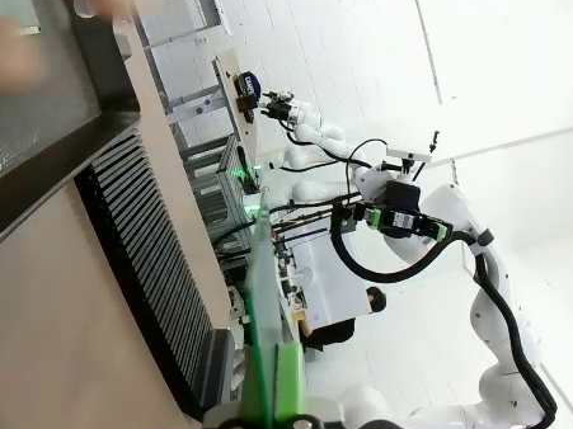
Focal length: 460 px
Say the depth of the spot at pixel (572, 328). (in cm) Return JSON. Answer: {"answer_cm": 345.8}
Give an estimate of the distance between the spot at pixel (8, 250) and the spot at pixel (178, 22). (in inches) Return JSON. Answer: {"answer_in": 155.7}
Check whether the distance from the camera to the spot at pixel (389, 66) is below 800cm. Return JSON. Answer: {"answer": true}
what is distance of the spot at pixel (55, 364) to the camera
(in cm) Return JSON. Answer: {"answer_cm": 29.6}
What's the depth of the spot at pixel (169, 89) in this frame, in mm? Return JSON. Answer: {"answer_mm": 3944}
